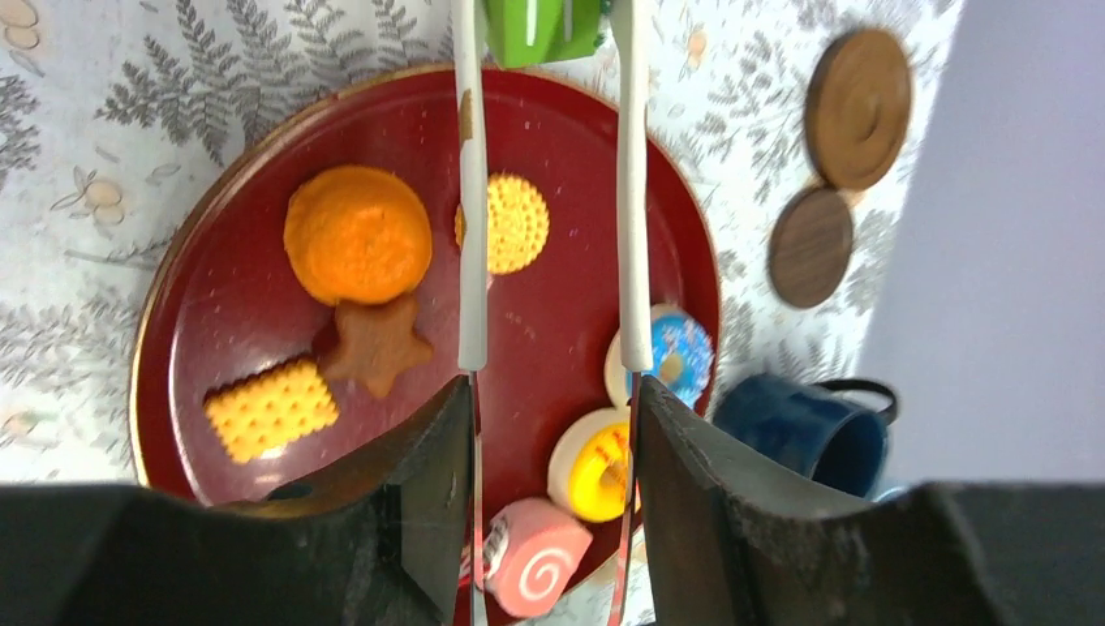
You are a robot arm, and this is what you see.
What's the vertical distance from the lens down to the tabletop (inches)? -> 10.5 inches
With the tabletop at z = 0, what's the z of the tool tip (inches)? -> 5.8 inches
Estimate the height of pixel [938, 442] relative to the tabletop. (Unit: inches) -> 2.1 inches
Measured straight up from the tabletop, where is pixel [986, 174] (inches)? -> 0.9 inches
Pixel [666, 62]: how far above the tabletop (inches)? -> 0.0 inches
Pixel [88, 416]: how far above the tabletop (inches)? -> 0.0 inches
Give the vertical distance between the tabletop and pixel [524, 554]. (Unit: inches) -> 1.5 inches
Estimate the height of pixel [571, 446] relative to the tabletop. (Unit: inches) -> 0.9 inches
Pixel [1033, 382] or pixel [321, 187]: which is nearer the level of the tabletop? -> Pixel [321, 187]
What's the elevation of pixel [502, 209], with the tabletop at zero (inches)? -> 0.6 inches
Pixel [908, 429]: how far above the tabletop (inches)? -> 1.0 inches
